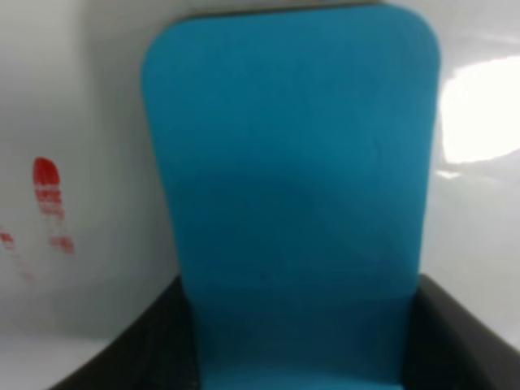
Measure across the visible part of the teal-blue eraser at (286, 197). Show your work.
Actual size ≈ 4.9 cm
Endpoints: (166, 197), (426, 197)
Size in pixels = 426 - 166 = 260 px
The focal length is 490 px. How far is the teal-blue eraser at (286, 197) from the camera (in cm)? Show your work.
Depth = focal length * actual size / size in pixels = 490 * 4.9 / 260 = 9.2 cm
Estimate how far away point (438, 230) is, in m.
0.119
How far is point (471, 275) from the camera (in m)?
0.125
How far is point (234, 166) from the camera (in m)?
0.092
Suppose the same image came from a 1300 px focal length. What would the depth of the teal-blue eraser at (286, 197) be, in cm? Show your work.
Depth = focal length * actual size / size in pixels = 1300 * 4.9 / 260 = 24.5 cm
